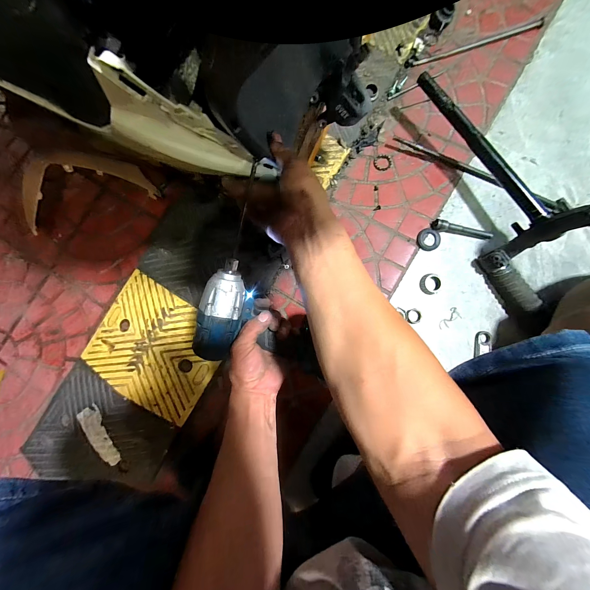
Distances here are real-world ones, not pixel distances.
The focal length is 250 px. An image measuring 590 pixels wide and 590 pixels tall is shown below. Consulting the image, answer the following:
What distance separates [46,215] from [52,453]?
0.563 meters

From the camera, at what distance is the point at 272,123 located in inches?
13.82

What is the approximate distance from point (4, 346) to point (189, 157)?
0.732 m

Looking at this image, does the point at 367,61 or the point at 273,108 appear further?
the point at 367,61

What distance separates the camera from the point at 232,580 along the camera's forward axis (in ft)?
0.720

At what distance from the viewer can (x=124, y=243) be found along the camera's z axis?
0.608m

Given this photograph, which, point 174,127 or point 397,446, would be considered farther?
point 174,127

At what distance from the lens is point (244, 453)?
0.294 m

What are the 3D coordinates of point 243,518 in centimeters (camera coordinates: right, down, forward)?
(-5.2, 22.7, 25.2)

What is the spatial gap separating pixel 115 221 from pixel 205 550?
2.197ft

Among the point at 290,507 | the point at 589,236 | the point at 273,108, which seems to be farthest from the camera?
the point at 589,236

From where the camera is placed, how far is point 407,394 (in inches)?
7.80

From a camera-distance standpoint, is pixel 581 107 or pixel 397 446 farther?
pixel 581 107

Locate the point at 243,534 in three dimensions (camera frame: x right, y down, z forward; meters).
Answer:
(-0.050, 0.235, 0.243)

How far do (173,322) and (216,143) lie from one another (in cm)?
39.8

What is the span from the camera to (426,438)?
0.612 ft

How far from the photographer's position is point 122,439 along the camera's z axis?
0.543m

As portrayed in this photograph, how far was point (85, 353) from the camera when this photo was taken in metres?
0.583

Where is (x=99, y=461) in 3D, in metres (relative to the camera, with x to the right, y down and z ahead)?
(-0.425, 0.363, 0.540)

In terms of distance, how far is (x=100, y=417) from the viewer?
55.0 cm

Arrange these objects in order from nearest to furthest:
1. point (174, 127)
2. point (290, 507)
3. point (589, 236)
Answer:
1. point (174, 127)
2. point (290, 507)
3. point (589, 236)

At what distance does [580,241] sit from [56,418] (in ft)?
4.137

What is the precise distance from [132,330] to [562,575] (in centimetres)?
66.9
